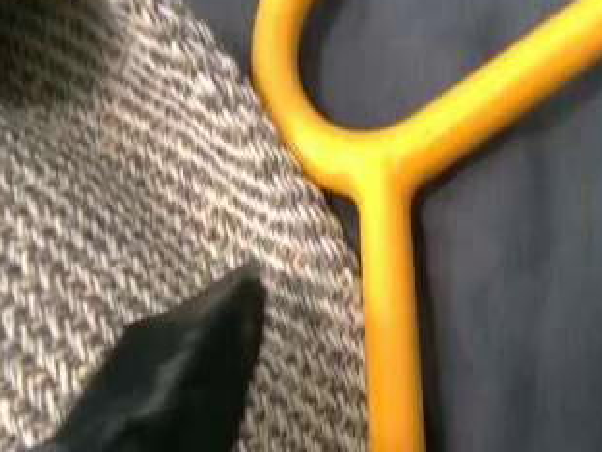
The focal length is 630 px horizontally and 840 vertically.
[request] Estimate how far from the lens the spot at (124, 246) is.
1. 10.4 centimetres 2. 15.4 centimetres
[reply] 2
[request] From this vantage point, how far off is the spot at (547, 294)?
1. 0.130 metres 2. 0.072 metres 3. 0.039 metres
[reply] 1
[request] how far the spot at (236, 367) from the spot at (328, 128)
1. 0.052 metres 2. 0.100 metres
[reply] 1
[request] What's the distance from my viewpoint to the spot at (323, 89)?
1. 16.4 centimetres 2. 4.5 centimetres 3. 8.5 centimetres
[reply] 1
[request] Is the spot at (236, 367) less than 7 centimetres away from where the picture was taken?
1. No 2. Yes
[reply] 1
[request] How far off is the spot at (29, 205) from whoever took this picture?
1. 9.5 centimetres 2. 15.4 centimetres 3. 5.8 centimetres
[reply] 2
